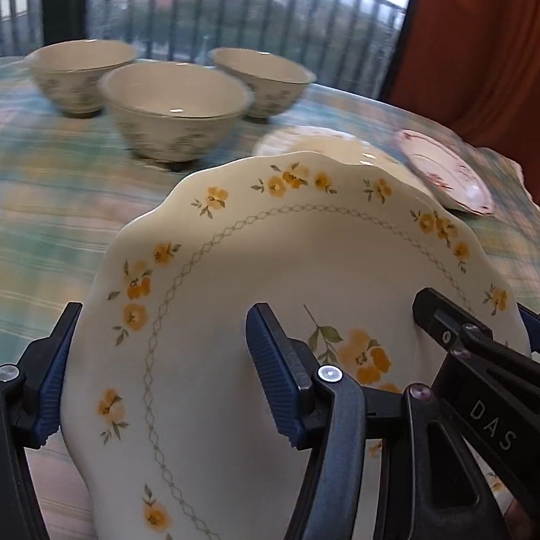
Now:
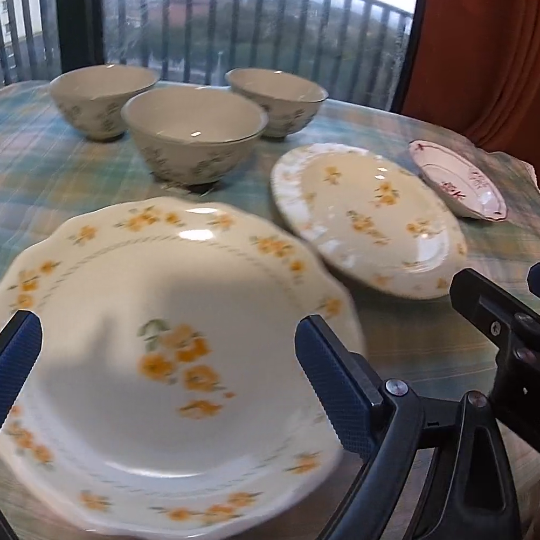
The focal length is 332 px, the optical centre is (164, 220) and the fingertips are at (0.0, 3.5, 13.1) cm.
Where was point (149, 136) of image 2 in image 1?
[127, 109]
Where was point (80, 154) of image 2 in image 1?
[56, 130]
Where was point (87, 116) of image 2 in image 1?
[64, 89]
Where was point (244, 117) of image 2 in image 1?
[227, 94]
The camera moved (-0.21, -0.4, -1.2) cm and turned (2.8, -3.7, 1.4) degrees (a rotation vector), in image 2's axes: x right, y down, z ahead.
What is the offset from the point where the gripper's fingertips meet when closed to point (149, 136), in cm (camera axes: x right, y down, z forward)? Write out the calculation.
Same point in image 1: (127, 109)
Lens distortion: small
Without the rotation = (127, 109) rotated by (-2.8, 3.7, -1.4) degrees = (147, 128)
Shift in y = 128 - 136 = -8 px, too small to triangulate
Depth by eye ≈ 24.1 cm
Right of the camera ≈ -1.1 cm
Down from the camera ≈ -6.3 cm
Offset = (right, down, depth) - fingertips = (-1.1, -6.3, 24.1) - (0.0, 3.5, 13.1) = (-1.1, -9.8, 11.0) cm
Between the fingers? no
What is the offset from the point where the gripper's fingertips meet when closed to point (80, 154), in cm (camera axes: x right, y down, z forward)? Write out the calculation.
Same point in image 1: (56, 130)
Lens distortion: small
Without the rotation = (56, 130) rotated by (-2.8, 3.7, -1.4) degrees = (78, 151)
Shift in y = 151 - 154 = -3 px, too small to triangulate
Depth by eye ≈ 35.1 cm
Right of the camera ≈ -9.2 cm
Down from the camera ≈ -7.2 cm
Offset = (right, down, depth) - fingertips = (-9.2, -7.2, 35.1) - (0.0, 3.5, 13.1) = (-9.2, -10.7, 22.0) cm
Between the fingers? no
